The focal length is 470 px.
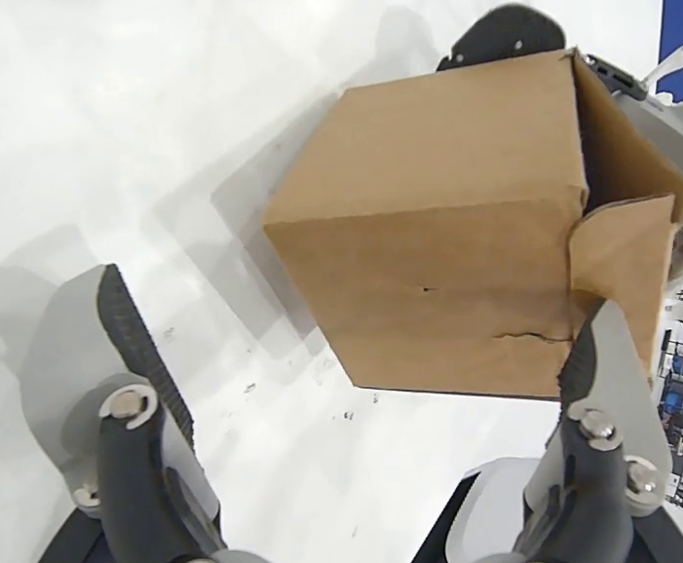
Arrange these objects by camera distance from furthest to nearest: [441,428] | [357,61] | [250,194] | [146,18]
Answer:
[441,428]
[357,61]
[250,194]
[146,18]

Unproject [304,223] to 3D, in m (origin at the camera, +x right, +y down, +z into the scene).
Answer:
(-0.010, -0.015, 0.126)

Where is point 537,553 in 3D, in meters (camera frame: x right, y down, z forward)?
(0.028, 0.039, 0.064)

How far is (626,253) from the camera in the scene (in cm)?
10.5

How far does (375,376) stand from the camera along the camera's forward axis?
16.9cm

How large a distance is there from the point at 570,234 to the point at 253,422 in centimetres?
13.0

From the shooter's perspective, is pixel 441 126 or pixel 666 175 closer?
pixel 666 175

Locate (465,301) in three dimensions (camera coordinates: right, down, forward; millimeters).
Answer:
(35, 6, 131)

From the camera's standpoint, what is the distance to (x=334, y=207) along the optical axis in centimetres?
12.3

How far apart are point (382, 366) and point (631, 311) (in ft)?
0.265

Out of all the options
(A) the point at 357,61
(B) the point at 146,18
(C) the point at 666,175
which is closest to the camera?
(C) the point at 666,175

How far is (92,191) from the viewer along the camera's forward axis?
4.75 inches

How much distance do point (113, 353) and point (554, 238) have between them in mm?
98

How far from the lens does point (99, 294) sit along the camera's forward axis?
0.315ft

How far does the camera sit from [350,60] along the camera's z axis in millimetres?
179

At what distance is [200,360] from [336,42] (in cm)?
12.4

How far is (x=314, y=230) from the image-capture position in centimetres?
12.6

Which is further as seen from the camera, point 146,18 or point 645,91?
point 645,91

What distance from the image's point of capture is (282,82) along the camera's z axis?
0.158 m

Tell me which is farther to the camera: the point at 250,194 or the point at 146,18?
the point at 250,194

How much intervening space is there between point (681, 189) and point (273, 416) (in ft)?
0.502

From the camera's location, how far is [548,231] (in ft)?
0.350

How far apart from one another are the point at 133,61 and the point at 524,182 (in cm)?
10.3
